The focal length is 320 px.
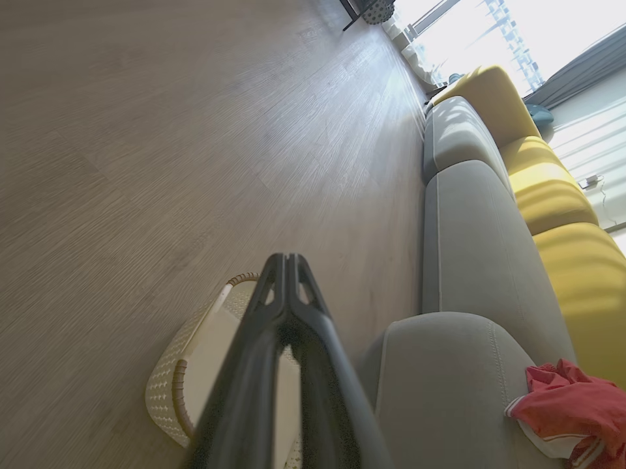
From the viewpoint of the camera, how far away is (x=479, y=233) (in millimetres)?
1204

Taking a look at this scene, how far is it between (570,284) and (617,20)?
10.037 ft

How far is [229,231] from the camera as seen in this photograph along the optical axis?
670mm

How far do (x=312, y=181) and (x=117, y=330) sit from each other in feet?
2.271

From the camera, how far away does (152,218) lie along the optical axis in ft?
1.810

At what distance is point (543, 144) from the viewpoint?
7.942 feet

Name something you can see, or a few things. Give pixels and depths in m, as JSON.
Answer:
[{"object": "garment", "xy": [587, 413], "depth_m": 0.455}, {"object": "basket", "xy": [167, 383], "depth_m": 0.354}]

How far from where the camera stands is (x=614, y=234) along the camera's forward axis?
6.122ft

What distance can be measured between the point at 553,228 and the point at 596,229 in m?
0.183

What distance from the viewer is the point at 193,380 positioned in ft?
1.455

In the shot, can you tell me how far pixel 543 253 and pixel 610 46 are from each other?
2739 mm

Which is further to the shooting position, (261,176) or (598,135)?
(598,135)

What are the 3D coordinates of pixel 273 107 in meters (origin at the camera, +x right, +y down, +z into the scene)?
(-0.130, -0.413, 1.012)

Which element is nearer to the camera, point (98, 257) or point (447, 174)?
point (98, 257)

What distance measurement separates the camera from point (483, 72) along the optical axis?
2511 mm

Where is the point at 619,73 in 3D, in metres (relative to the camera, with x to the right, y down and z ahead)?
(2.905, -1.524, 2.965)

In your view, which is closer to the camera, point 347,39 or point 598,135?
point 347,39

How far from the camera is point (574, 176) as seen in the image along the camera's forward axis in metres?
2.381
